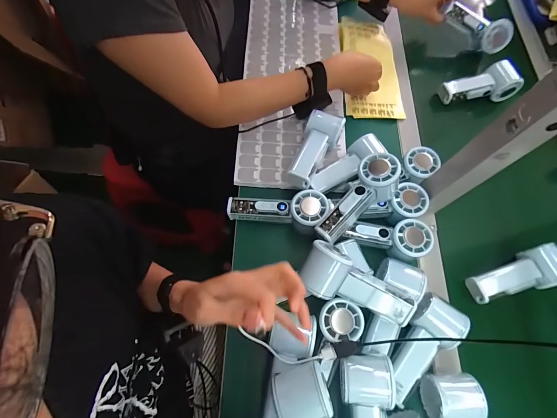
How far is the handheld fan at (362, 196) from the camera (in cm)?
43.9
